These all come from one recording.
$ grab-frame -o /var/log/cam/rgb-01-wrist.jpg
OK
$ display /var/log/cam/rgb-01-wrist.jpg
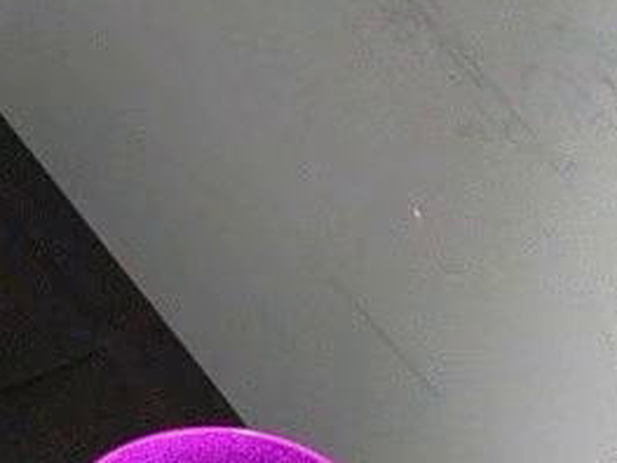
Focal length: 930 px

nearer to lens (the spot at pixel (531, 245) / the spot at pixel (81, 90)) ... spot at pixel (531, 245)
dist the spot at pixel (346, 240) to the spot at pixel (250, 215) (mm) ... 90
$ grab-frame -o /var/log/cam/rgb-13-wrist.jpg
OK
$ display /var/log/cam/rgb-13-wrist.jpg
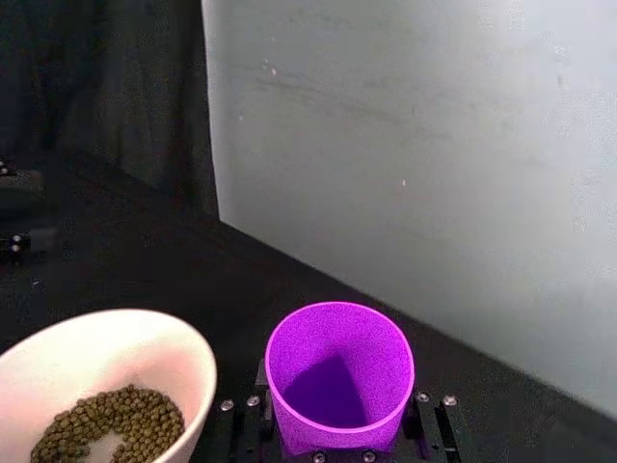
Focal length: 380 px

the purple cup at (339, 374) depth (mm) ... 159
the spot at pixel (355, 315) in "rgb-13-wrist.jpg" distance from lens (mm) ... 145
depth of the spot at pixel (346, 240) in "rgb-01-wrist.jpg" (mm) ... 756
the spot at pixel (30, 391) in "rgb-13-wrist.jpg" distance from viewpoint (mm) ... 241
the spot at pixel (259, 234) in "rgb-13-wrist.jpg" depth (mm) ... 965
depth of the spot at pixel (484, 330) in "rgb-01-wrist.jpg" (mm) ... 717
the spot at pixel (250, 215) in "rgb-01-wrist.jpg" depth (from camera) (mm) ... 794
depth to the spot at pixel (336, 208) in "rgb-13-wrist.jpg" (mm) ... 797
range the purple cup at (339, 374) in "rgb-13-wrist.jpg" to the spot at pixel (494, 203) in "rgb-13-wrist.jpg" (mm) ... 549
